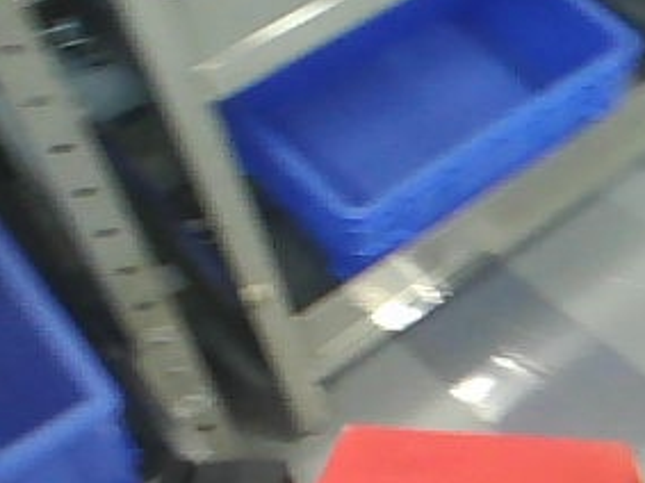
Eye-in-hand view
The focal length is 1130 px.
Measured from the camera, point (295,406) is 4 ft away.
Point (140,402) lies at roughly 4 ft from the camera.
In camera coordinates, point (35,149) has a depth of 3 ft.
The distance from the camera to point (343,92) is 5 ft.
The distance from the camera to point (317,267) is 4 ft.
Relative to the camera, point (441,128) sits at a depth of 5 ft.
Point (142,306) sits 4 ft from the camera.
